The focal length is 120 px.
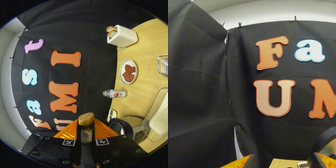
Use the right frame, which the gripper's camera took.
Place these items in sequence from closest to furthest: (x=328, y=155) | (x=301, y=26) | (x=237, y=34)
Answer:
(x=328, y=155) < (x=301, y=26) < (x=237, y=34)

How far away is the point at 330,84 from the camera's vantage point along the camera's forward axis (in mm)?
714

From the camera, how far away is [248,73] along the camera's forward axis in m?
1.016

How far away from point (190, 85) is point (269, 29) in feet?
2.748

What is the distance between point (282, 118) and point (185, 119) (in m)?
0.672

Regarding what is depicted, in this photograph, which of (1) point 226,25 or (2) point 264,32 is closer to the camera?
(2) point 264,32

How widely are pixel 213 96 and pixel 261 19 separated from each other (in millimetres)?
946

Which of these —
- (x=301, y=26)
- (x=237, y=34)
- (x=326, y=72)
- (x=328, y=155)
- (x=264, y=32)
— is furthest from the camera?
(x=237, y=34)

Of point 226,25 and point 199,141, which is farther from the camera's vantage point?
point 226,25

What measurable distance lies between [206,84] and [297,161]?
0.930m

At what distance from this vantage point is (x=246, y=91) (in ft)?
3.370

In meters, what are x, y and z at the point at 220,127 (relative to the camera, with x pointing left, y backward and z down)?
(0.249, -0.835, 0.354)

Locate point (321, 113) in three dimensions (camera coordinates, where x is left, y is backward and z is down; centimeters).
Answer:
(-48.3, -71.0, 22.1)

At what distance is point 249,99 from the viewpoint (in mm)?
1007

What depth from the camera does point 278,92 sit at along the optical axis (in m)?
0.876

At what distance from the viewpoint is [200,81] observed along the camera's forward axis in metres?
0.747

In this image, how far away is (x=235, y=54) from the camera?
42.74 inches

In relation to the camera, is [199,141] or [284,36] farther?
[284,36]

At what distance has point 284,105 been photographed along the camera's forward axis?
84.5 centimetres

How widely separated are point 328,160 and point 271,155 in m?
1.005

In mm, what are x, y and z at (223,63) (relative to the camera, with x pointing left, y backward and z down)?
(261, -1047, -211)

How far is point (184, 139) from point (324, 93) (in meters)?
0.942

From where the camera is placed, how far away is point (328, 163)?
82 millimetres
